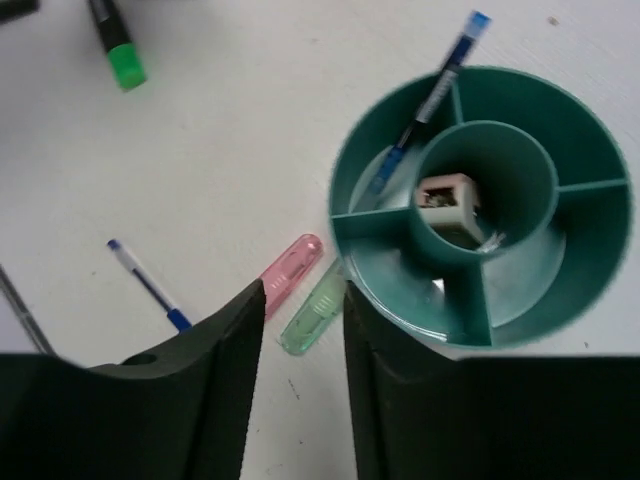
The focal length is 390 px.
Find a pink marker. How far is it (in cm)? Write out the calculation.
Pixel: (283, 275)
Edge pixels: (273, 263), (297, 284)
Span in the image = sqrt((297 - 273)^2 + (284 - 263)^2) = 32 px
Real span: about 2.4 cm
Depth = focal length * real span / span in the image = 390 * 2.4 / 32 = 29.2 cm
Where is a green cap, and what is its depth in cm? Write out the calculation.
Pixel: (130, 74)
Edge pixels: (118, 46), (135, 86)
Span in the image = sqrt((135 - 118)^2 + (86 - 46)^2) = 43 px
Real span: about 3.7 cm
Depth = focal length * real span / span in the image = 390 * 3.7 / 43 = 33.6 cm
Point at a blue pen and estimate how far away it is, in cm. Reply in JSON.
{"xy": [174, 315], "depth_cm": 31.1}
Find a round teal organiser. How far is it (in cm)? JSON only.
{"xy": [543, 160], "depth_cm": 17.3}
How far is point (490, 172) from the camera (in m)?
0.220
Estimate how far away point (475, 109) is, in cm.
24.2
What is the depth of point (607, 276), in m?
0.184
